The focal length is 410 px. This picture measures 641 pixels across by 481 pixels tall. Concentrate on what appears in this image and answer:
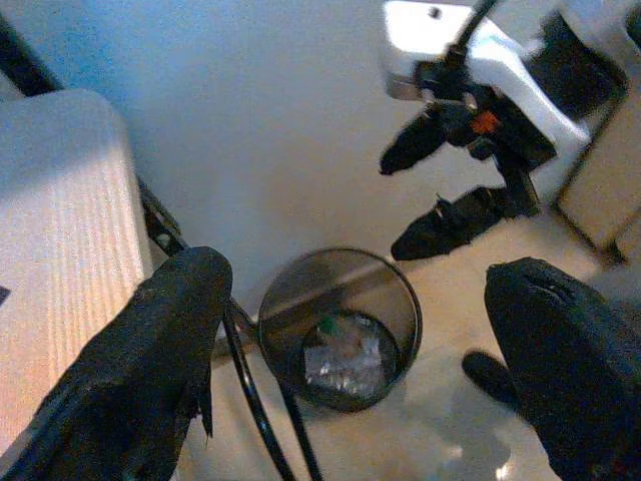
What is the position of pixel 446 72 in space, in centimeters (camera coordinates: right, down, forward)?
(4.9, -6.7, 16.3)

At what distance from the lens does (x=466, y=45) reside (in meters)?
0.160

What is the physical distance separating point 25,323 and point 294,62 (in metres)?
0.340

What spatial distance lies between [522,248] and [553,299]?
91.1 cm

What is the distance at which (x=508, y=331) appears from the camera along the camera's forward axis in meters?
0.090

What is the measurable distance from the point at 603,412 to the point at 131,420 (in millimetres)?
72

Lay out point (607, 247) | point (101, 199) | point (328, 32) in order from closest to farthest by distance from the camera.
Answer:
point (101, 199)
point (328, 32)
point (607, 247)

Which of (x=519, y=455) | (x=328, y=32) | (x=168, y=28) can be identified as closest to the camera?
(x=168, y=28)

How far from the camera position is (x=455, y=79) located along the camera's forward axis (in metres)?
0.165

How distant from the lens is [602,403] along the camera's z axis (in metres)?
0.063

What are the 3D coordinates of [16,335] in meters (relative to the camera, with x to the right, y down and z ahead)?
(-0.139, 0.043, 0.184)

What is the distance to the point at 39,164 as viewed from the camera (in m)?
0.242

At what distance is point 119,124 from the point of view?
10.10 inches

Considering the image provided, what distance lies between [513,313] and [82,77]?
0.377 metres

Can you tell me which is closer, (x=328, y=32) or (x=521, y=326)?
(x=521, y=326)

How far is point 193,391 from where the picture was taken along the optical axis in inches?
3.05

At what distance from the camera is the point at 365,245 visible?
0.778 meters

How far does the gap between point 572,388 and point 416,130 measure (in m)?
0.213

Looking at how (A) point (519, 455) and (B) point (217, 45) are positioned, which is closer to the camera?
(B) point (217, 45)

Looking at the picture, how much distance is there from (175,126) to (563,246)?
0.837m

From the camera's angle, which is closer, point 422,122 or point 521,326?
point 521,326

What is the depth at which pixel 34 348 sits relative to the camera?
17.9cm

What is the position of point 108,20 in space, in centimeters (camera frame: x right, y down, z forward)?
(-16.5, -16.8, 31.2)
